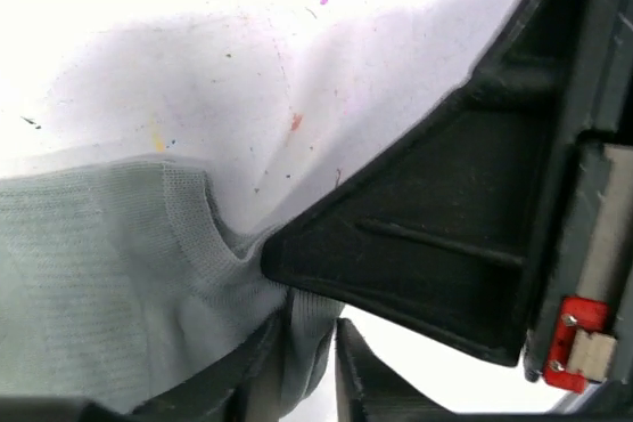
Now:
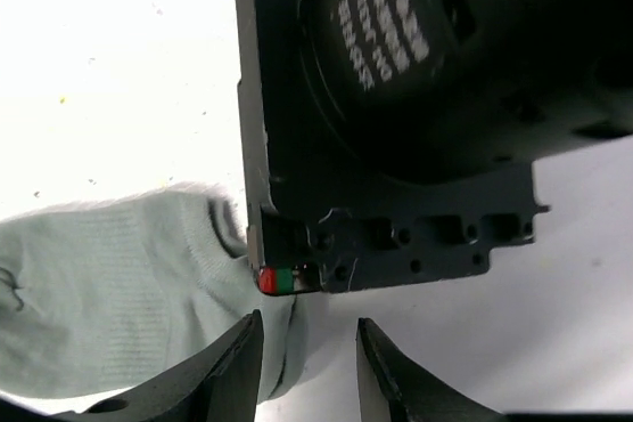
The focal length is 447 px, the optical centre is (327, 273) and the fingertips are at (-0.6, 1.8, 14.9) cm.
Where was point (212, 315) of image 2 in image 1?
[210, 329]
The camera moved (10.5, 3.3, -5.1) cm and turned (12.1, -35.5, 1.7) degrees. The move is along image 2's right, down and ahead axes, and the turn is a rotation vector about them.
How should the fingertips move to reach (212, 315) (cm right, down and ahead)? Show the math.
Same point in image 1: (210, 329)
Lens distortion: small
With the camera's turn undone = (210, 329) rotated by (-12.1, 35.5, -1.7) degrees = (503, 436)
Disparity in x = 503 − 212 = 291 px
Pixels from centre = 503 − 327 = 176 px
Depth = (focal length × move right − pixels from centre × move ahead) / disparity = (447 × 10.5 − 176 × (-5.1)) / 291 = (4693.5 − (-897.6)) / 291 = 5591.1 / 291 = 19.2 cm
Right of the camera = (x − centre x) × depth / focal length = (212 − 327) × 19.2 / 447 = -4.9 cm
Down from the camera = (y − centre y) × depth / focal length = (315 − 273) × 19.2 / 447 = 1.8 cm
From the fingertips = (right, down, depth) − fingertips = (-4.9, 1.8, 19.2) − (-0.6, 1.8, 14.9) = (-4.3, 0.0, 4.3) cm
Between the fingers? no
